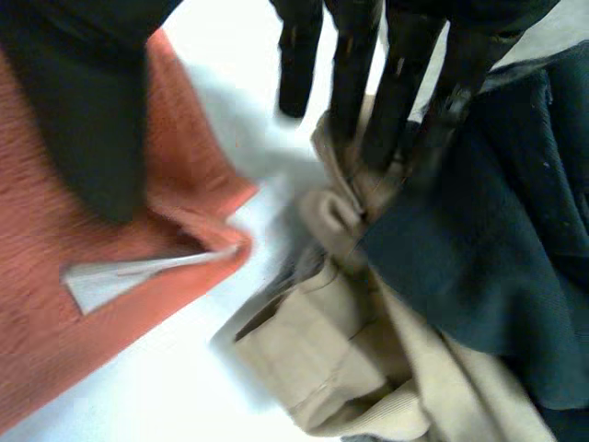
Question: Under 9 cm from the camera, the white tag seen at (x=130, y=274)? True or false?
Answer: false

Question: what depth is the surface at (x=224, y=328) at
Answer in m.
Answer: 0.168 m

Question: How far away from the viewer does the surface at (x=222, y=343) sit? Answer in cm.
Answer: 16.5 cm

